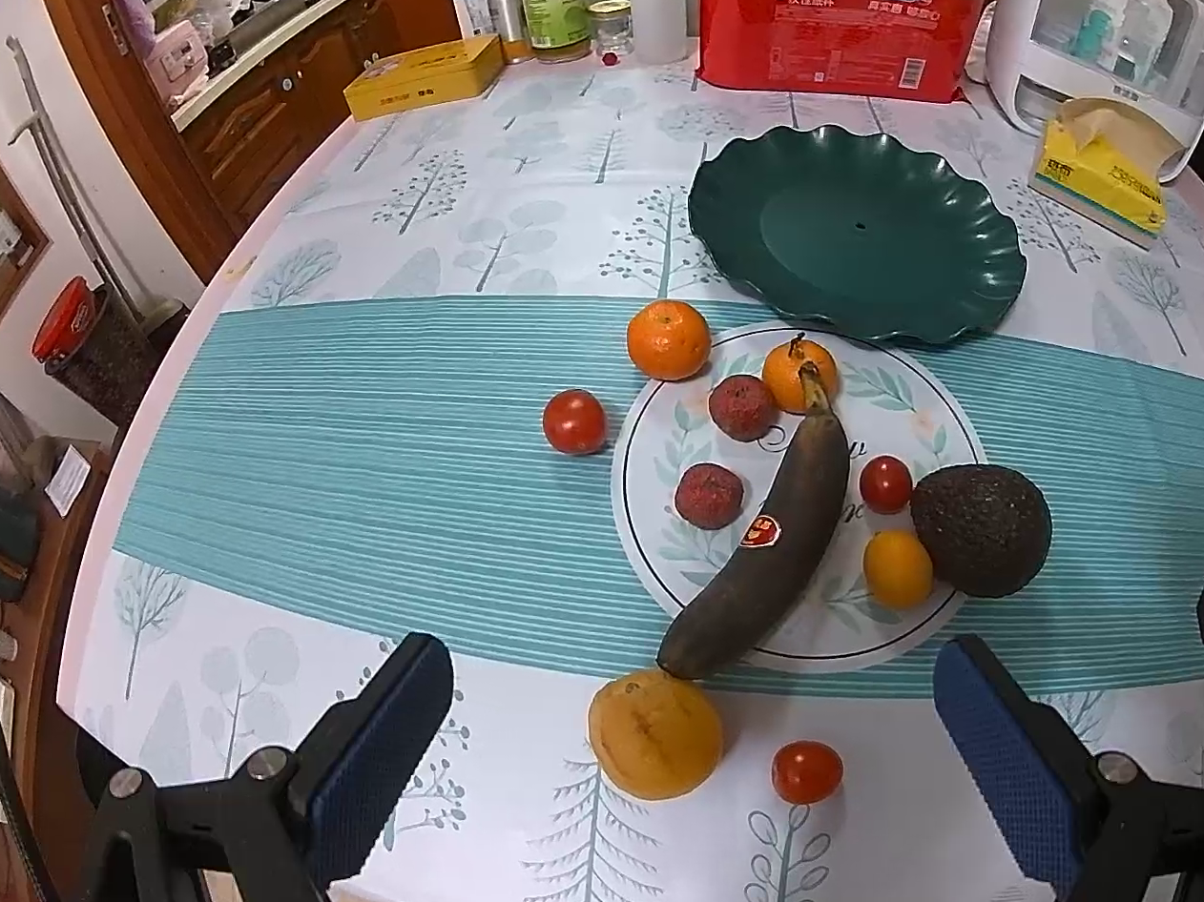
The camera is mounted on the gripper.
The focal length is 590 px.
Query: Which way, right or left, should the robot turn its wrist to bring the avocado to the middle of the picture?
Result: Right
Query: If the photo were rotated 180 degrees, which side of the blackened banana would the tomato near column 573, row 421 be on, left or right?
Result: Right
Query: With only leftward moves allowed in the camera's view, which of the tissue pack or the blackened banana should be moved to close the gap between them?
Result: The tissue pack
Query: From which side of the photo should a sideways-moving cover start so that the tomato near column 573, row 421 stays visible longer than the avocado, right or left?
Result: Right
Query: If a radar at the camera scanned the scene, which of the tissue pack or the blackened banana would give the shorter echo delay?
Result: The blackened banana
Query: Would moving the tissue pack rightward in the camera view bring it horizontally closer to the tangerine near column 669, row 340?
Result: No
